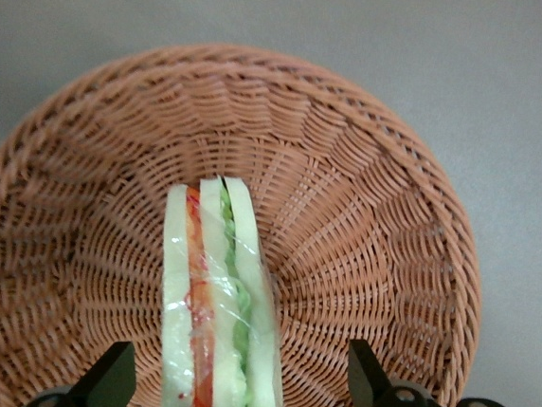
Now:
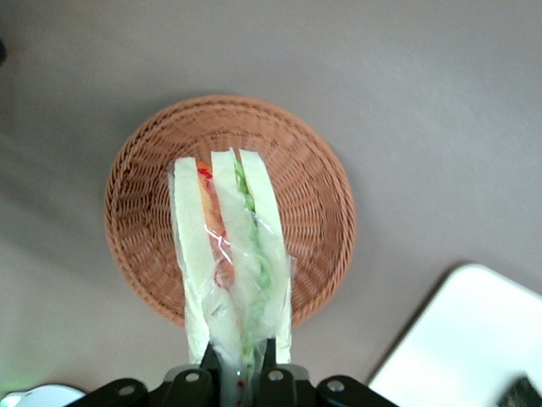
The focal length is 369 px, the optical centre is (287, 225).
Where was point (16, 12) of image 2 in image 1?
out of view
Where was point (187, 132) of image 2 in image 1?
[160, 121]
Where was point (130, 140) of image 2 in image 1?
[30, 121]
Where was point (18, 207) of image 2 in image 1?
out of view
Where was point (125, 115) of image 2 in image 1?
[48, 80]
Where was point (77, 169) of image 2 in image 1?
out of view
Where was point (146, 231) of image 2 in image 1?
[57, 302]
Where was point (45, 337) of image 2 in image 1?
out of view
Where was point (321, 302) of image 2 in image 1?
out of view
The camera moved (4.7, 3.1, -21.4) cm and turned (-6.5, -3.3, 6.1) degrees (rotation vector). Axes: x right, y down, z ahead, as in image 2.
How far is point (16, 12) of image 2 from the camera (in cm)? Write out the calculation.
Match in image 1: out of view, so can't triangulate
Depth by eye ≈ 41.9 cm
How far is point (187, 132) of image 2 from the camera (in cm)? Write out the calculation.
Match in image 1: (160, 121)
Lens distortion: small
Corrected for the turn = (160, 121) rotated by (6.5, 3.3, -6.1) degrees = (166, 90)
Disparity in y = 90 - 132 = -42 px
Pixels from centre = 90 - 225 = -135 px
Depth = (focal length · move down - pixels from centre · move ahead) / disparity = (369 · 3.1 - (-135) · (-21.4)) / (-42) = (1143.9 - 2889) / (-42) = -1745.1 / (-42) = 41.5 cm
